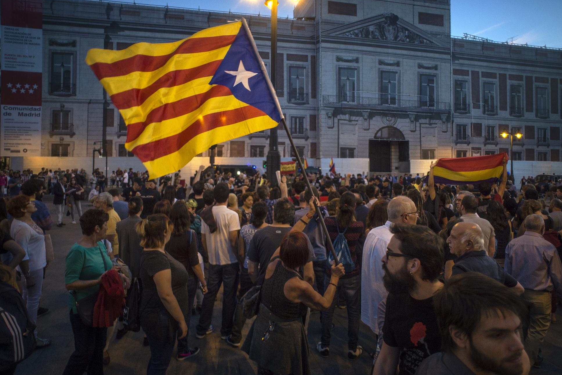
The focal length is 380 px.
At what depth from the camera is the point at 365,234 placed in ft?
16.5

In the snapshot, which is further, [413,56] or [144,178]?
[413,56]

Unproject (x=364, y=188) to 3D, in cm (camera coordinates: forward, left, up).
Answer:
(845, -187, -3)

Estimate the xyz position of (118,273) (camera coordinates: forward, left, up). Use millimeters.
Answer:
(3347, 1447, -768)

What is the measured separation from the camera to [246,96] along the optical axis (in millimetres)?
3861

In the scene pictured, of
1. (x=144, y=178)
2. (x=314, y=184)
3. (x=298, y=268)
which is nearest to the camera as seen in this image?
(x=298, y=268)

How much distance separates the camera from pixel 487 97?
39.7 metres

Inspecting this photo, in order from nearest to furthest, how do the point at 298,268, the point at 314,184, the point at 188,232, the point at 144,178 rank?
the point at 298,268, the point at 188,232, the point at 314,184, the point at 144,178

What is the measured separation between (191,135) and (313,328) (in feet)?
10.2

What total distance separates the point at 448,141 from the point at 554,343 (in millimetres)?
36699

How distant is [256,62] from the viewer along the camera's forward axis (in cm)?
391

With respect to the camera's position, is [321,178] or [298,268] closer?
[298,268]

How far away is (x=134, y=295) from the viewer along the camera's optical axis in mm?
3344

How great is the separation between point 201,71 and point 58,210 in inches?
479

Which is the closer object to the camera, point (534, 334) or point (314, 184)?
point (534, 334)

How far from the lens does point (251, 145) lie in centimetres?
3515

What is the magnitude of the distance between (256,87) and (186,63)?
84 centimetres

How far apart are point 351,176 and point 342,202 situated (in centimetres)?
2566

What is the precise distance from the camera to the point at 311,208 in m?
3.61

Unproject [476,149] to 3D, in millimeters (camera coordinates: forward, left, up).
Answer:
(39430, -20423, 3949)

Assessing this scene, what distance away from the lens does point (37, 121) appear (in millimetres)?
27678

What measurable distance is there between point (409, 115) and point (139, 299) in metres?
37.2

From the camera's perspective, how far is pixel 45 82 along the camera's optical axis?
32.0 m
